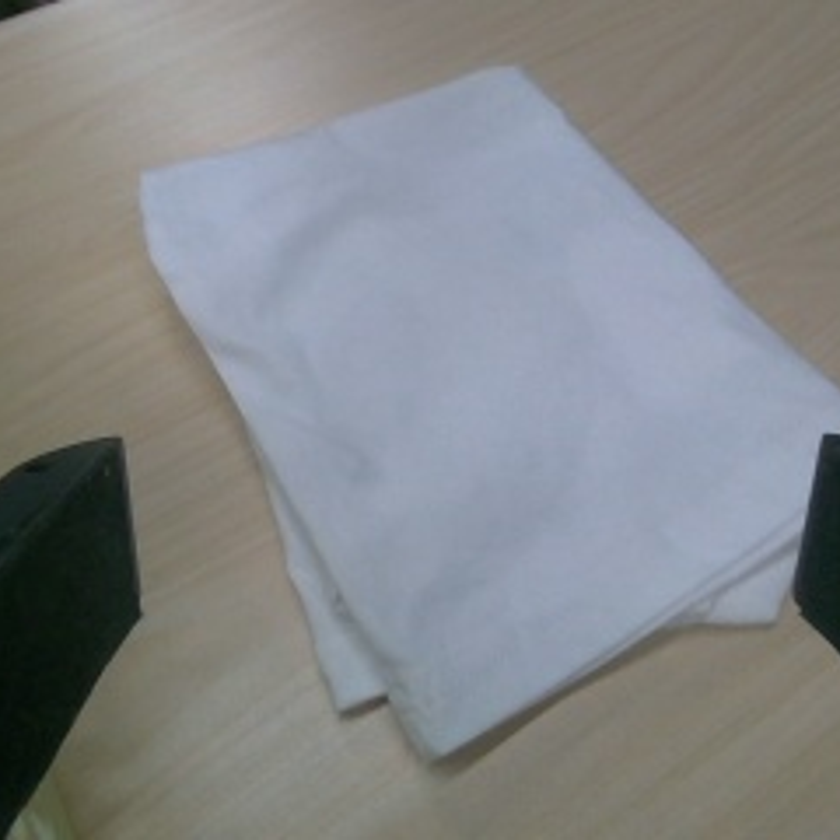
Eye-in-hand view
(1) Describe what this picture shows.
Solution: A folded white cloth lies on a light wood-grain surface, with two dark gripper fingers visible at the left and right edges.
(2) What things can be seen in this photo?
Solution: Folded white cloth, wooden surface, dark gripper fingers
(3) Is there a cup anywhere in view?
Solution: No, there is no cup
(4) how wide would u say the cloth near (488,383) is
No need to be exact.
Solution: ~165 mm.
(5) Where along the depth axis is the cloth near (488,383), counting from the camera? No need to be exact.
Solution: ~242 mm.
